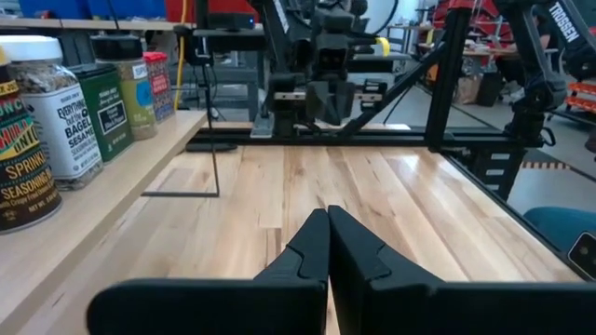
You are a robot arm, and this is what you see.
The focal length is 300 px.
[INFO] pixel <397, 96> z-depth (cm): 71
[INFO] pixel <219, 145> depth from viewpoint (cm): 71
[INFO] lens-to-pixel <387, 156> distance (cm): 69
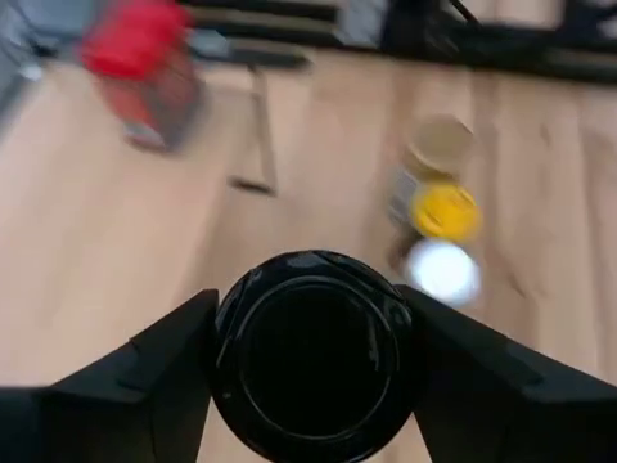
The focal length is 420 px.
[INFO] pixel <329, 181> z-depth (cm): 48
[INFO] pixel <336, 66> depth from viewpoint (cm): 57
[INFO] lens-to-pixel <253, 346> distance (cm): 9
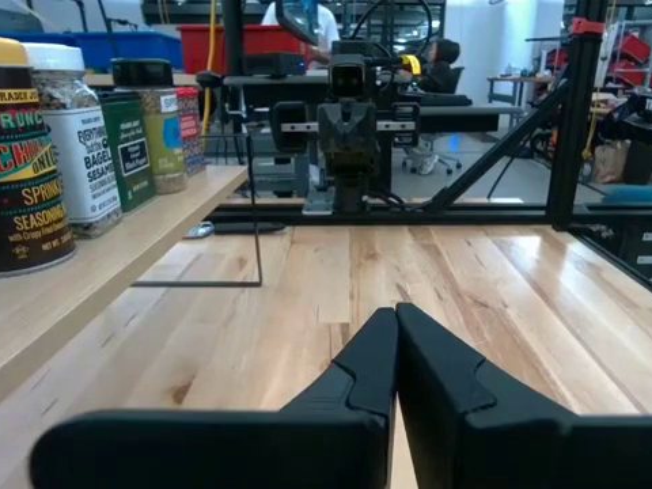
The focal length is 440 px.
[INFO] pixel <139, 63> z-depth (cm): 35
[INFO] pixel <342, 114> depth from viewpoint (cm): 56
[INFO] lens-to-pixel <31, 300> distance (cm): 21
